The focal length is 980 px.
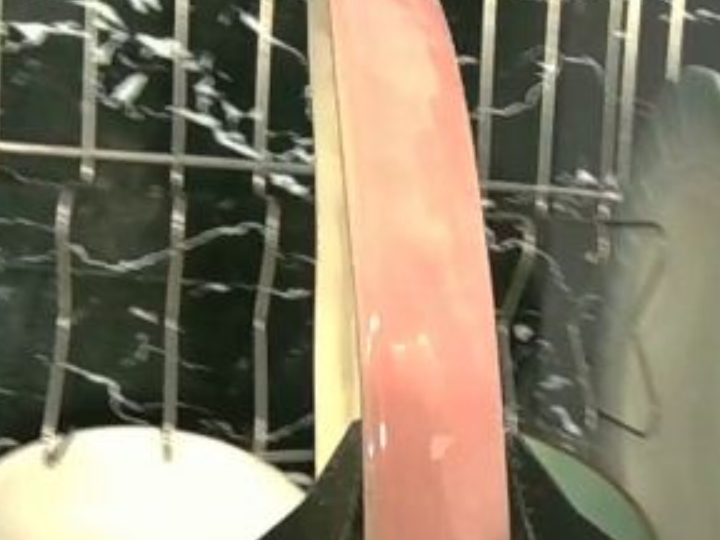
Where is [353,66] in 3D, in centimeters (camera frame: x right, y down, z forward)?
(0.0, -2.3, 11.2)

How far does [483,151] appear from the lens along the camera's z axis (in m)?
0.424

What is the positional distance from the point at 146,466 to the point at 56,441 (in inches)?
1.18

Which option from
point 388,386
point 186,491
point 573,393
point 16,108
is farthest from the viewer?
point 573,393

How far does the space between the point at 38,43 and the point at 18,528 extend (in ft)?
0.546

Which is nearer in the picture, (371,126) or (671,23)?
(371,126)

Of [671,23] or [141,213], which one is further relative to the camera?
[671,23]

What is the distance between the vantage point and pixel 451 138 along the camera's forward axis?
11.0 centimetres

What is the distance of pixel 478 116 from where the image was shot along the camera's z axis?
0.422m

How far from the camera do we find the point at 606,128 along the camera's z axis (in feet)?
1.463

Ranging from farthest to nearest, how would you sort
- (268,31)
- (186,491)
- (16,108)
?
(268,31)
(16,108)
(186,491)

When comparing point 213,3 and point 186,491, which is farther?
point 213,3

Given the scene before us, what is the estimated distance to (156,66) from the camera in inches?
14.69

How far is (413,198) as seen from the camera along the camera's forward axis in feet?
0.344

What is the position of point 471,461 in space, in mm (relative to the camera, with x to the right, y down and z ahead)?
(11, 19, 96)

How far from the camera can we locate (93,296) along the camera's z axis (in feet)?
1.218

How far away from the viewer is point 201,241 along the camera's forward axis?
0.384 meters

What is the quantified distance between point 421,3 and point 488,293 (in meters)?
0.041

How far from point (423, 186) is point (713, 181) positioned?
0.213 metres

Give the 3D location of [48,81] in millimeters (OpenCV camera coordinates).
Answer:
(-109, -66, 360)

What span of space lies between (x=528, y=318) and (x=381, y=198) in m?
0.345

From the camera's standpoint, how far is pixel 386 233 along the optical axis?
0.102m

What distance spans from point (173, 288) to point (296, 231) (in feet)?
0.174
